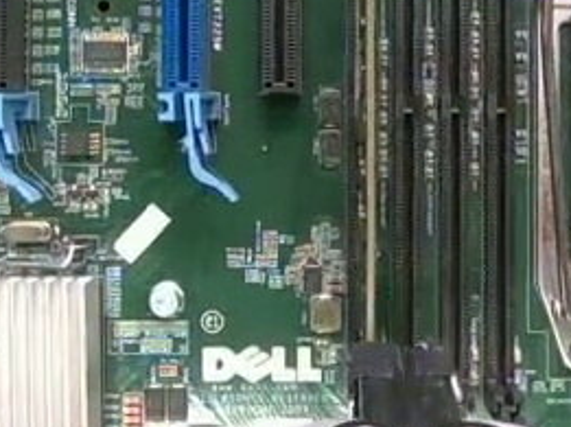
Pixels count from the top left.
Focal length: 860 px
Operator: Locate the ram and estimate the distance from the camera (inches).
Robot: 366,25, 7 inches
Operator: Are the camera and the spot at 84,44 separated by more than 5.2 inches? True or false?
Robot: true
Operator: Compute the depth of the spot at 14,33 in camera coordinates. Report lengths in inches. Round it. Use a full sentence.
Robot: The image puts the spot at 14,33 at a depth of 8 inches.
